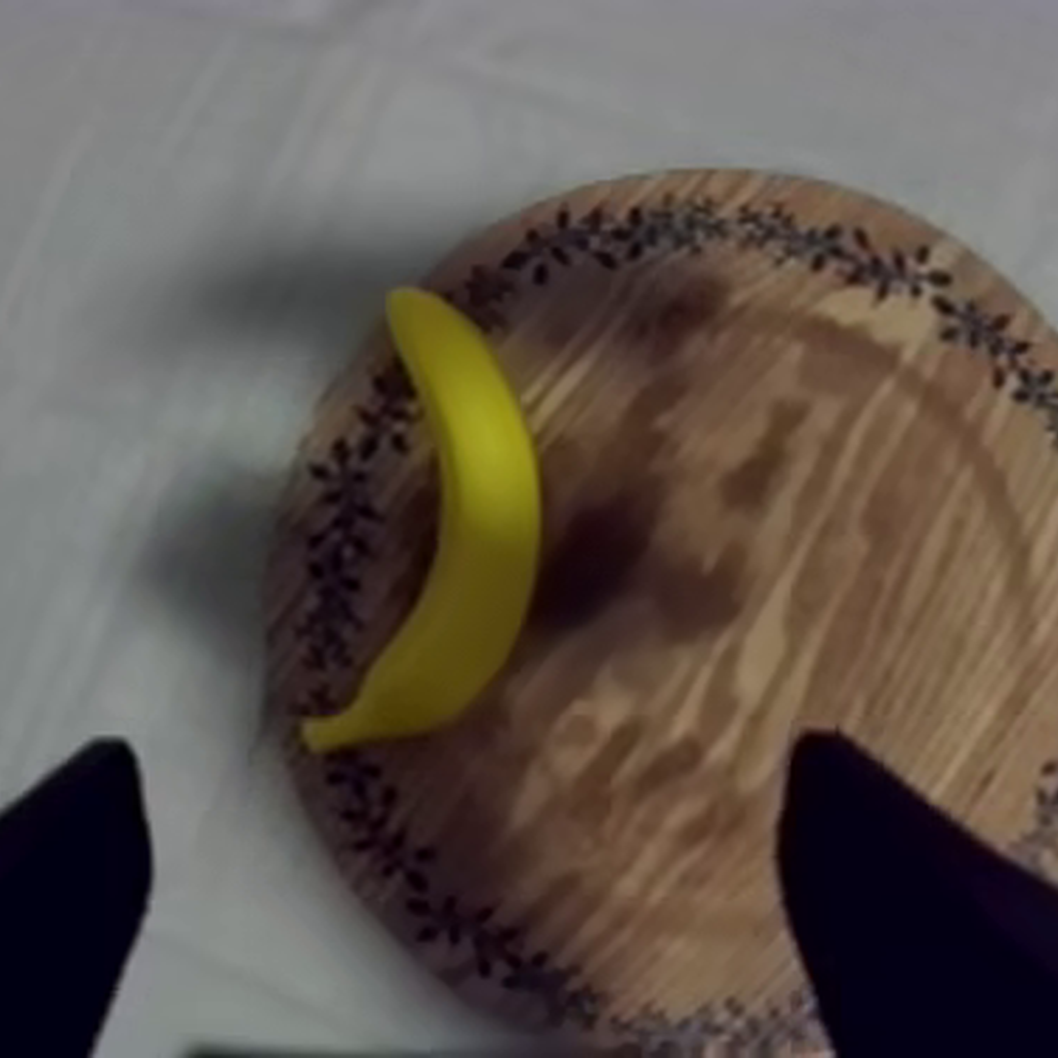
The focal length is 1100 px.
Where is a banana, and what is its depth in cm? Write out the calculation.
Location: (440, 662)
Edges: (402, 735), (481, 335)
Span in the image = sqrt((481 - 402)^2 + (735 - 335)^2) = 408 px
Actual span: about 12.9 cm
Distance = focal length * actual span / span in the image = 1100 * 12.9 / 408 = 34.8 cm
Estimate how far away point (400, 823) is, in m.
0.362
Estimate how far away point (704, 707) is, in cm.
36.1
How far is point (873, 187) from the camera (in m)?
0.364
